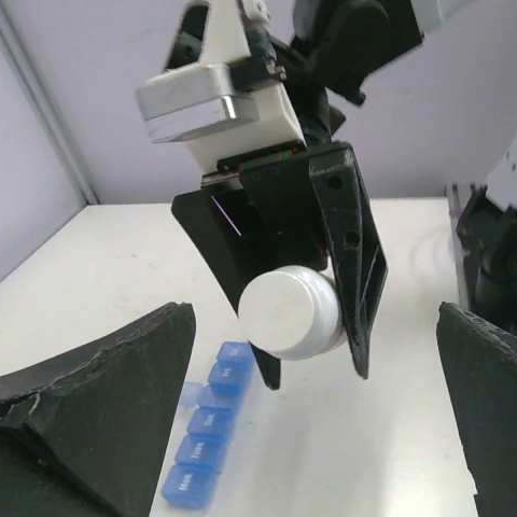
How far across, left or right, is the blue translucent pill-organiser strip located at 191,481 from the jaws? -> 4.1 in to the left.
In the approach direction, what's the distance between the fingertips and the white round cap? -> 1.1 in.
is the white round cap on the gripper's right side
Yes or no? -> No.
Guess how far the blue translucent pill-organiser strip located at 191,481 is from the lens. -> 14.0 in.
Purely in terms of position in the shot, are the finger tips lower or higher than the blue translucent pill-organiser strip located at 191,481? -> Higher.
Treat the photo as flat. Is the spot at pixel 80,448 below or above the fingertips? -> Below.
